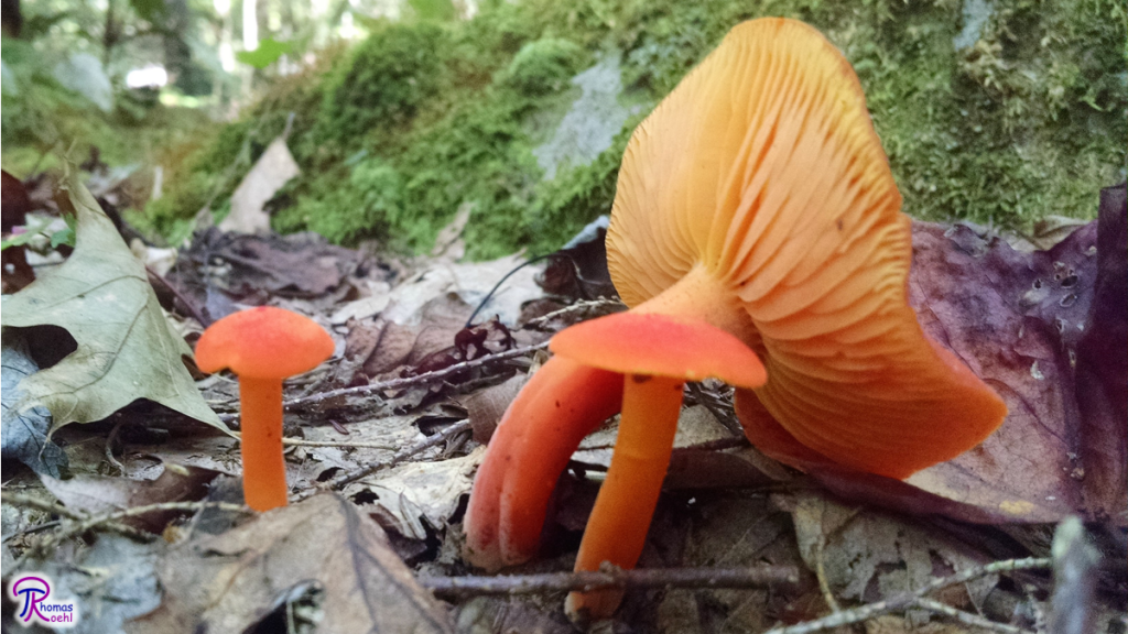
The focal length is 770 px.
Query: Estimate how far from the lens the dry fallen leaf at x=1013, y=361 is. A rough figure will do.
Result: approx. 12 centimetres
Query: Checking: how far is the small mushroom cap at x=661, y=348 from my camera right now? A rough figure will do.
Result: approx. 7 centimetres
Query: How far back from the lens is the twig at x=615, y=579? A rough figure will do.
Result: approx. 9 centimetres
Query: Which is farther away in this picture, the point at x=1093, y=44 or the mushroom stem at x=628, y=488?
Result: the point at x=1093, y=44
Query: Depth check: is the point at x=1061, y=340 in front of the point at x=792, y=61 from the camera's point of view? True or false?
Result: false
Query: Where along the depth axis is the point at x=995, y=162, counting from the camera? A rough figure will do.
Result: approx. 16 centimetres
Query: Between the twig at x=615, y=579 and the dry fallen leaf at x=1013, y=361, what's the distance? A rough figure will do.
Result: approx. 7 centimetres
